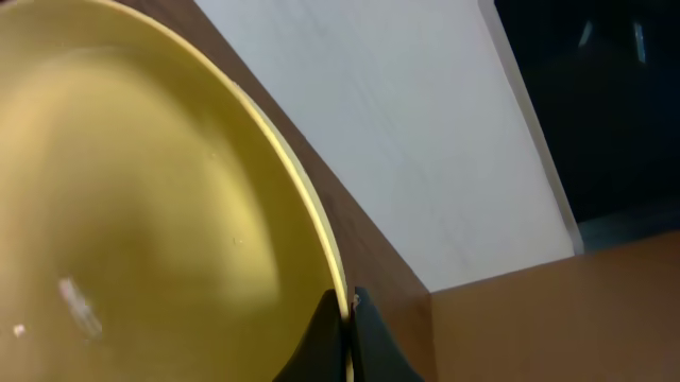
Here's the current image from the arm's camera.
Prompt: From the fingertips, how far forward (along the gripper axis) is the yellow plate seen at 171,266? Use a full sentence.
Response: In the gripper's forward direction, the gap from the tips to the yellow plate seen at 171,266 measures 0.033 m.

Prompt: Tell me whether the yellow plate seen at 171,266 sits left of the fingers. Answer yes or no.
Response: Yes

